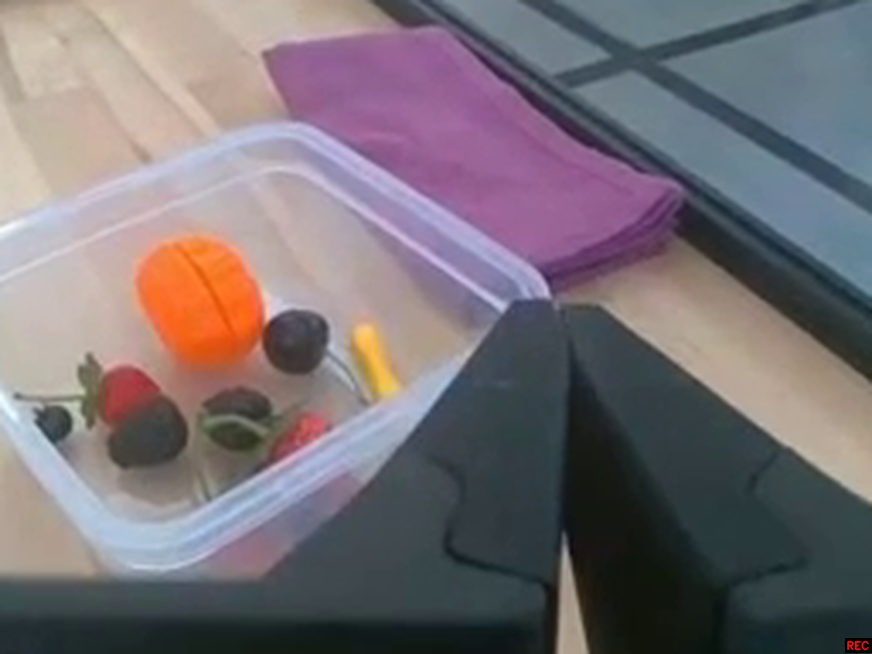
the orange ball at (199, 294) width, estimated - 4 cm.
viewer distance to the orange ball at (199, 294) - 41 cm.
